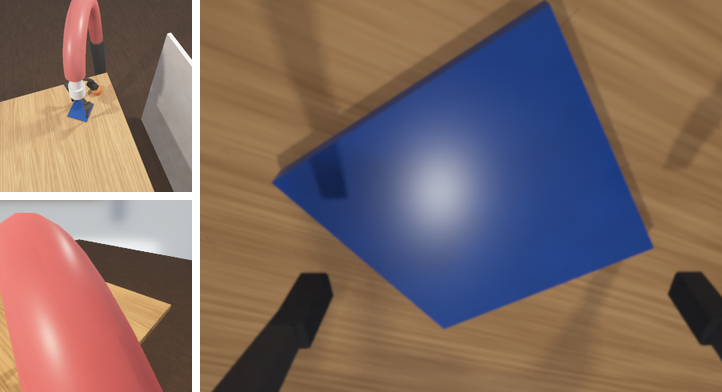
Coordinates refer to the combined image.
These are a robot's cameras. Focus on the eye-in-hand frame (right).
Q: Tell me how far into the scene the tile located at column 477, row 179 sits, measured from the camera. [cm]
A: 12 cm
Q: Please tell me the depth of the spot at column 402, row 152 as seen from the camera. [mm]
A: 116 mm
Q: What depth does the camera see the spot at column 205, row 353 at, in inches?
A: 8 in
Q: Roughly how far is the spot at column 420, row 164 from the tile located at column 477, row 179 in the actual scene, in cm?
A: 2 cm
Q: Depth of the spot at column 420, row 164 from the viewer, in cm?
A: 12 cm
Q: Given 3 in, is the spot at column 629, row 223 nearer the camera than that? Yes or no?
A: No
